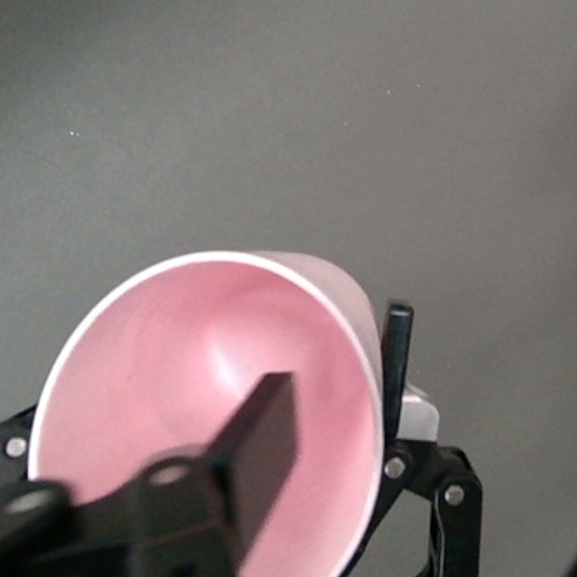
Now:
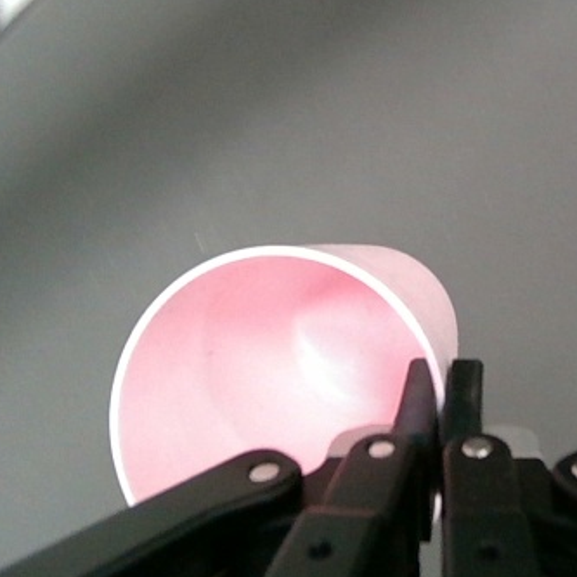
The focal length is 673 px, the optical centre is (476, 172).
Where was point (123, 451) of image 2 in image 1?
moved
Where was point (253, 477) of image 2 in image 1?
on the gripper
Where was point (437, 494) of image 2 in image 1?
on the gripper
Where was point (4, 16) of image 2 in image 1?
out of view
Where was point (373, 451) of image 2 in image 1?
on the gripper
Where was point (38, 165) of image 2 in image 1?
out of view
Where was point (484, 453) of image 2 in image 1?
on the gripper
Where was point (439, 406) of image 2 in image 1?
on the gripper
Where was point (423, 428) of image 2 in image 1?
on the gripper
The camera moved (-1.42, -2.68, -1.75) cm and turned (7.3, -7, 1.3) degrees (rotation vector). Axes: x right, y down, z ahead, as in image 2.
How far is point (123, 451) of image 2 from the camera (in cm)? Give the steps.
Same point in image 1: it moved, so can't triangulate
Estimated depth ≈ 15.1 cm
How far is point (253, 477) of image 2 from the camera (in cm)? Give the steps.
Same point in image 1: it moves with the camera, so can't triangulate
Estimated depth ≈ 10.9 cm
